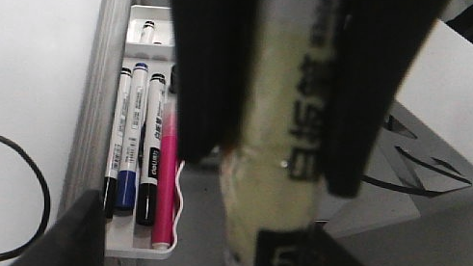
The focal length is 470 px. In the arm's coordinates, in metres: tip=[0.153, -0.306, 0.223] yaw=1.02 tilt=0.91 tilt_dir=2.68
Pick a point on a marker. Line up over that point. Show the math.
Marker: at (298, 70)
Where the gripper would land: (182, 224)
Offset right in the image ≈ 0.023 m
Offset up in the image ≈ 0.009 m
Image right, in the arm's axes = (cos(yaw), sin(yaw)) = (cos(1.02), sin(1.02)) = (0.523, 0.852)
Image up, in the arm's axes = (-sin(yaw), cos(yaw)) = (-0.852, 0.523)
Move = offset right × image right + offset up × image up = 0.023 × (0.523, 0.852) + 0.009 × (-0.852, 0.523) = (0.004, 0.024) m
Goal = tip + move = (0.153, -0.306) + (0.004, 0.024) = (0.157, -0.282) m
Length of the move = √(0.004² + 0.024²) = 0.024 m
Lined up before moving (within 0.02 m)? 0.024 ≥ 0.02, so no
